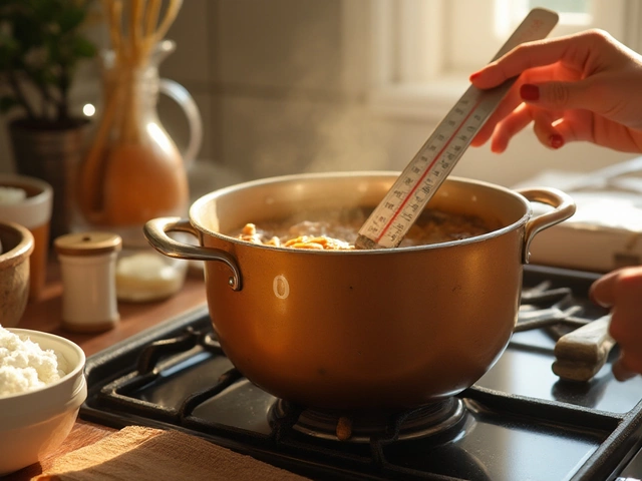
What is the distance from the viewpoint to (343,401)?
0.70 m

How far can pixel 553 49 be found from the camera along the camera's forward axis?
84cm

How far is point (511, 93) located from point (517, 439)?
0.39m

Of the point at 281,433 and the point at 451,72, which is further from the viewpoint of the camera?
the point at 451,72

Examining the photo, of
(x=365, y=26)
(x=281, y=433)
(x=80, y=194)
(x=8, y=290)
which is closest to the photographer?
(x=281, y=433)

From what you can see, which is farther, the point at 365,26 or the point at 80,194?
the point at 365,26

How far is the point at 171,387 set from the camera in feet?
2.89

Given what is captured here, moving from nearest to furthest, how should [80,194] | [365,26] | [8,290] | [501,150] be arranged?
[8,290], [501,150], [80,194], [365,26]

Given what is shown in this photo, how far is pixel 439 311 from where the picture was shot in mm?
671

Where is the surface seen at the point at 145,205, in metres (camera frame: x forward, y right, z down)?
(1.23, -0.24, -0.05)

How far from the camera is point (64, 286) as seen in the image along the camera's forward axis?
3.39 feet

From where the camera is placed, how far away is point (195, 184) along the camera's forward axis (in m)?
1.59

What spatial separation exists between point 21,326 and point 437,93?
788 mm

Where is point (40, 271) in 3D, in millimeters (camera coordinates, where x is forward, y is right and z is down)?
(1140, -349, 38)

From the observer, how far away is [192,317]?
3.26 ft

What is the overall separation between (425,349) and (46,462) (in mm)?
309

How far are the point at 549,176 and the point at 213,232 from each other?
2.54ft

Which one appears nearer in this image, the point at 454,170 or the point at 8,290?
the point at 8,290

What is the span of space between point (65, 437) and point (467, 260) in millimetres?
336

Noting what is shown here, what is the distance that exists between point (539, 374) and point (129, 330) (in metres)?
0.46

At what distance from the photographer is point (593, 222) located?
44.9 inches

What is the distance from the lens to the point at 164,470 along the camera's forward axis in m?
0.66

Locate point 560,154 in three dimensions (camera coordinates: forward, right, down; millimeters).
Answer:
(1455, 381, -136)
